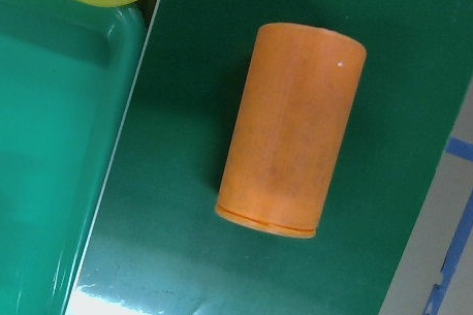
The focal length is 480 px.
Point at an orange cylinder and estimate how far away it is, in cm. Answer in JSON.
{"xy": [306, 68], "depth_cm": 17.8}
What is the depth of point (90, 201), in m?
0.267
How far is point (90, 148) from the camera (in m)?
0.279
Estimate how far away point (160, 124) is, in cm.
21.8
